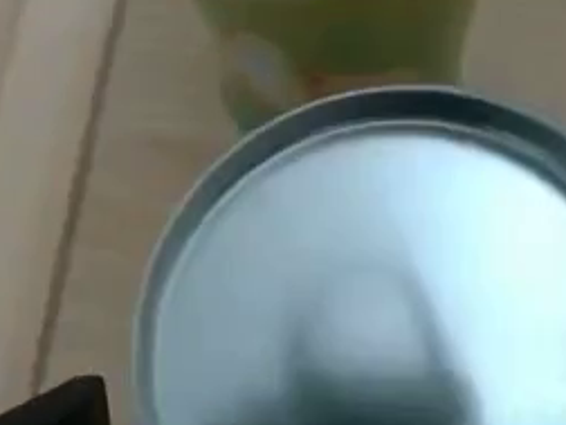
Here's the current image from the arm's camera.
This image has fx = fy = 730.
Please tell me the depth of point x=432, y=113 as seen from the camera. Roughly is fine.
9 centimetres
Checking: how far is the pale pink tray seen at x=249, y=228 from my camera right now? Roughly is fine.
I can't spot any pale pink tray.
In three-dimensional space, how far apart are point x=174, y=194 and the silver-topped can seen at x=412, y=342? Roughly is fine.
12 centimetres
For this image, determine the depth of point x=171, y=169. Roughly is fine.
20 centimetres
